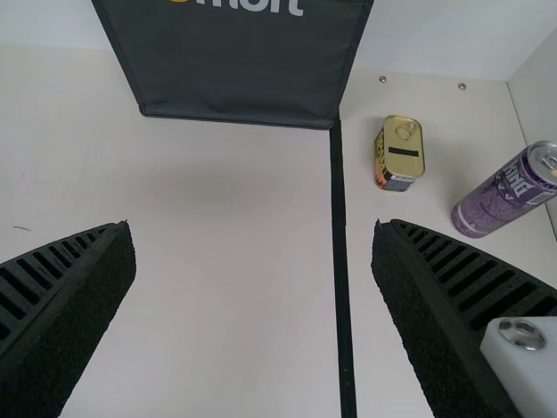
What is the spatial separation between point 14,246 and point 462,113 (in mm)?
686

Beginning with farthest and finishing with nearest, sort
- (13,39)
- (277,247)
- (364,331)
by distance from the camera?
1. (13,39)
2. (277,247)
3. (364,331)

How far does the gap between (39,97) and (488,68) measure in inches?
28.97

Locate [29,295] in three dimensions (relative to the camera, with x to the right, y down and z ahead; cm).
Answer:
(-5.6, 2.0, 7.8)

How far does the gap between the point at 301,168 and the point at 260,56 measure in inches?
6.36

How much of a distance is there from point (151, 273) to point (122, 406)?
0.145 meters

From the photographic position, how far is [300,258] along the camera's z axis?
1.482 ft

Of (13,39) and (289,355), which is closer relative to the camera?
(289,355)

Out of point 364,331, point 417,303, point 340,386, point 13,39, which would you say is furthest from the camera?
point 13,39

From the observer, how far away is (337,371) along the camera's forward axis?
0.399 m

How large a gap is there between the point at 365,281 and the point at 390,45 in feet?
1.263

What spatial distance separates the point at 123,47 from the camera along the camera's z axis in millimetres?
420

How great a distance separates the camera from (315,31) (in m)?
0.394

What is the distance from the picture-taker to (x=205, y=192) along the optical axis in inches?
18.96

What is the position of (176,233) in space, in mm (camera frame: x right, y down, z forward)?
(-133, 31, 454)

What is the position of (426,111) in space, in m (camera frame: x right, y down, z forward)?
(0.244, -0.161, 0.575)

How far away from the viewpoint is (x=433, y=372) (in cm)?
7.4

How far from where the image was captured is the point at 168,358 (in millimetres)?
391

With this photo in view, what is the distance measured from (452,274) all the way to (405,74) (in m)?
0.608

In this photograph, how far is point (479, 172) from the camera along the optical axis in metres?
0.531

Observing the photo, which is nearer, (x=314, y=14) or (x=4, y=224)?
(x=314, y=14)

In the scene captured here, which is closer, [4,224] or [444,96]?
[4,224]

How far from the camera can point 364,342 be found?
1.358 ft
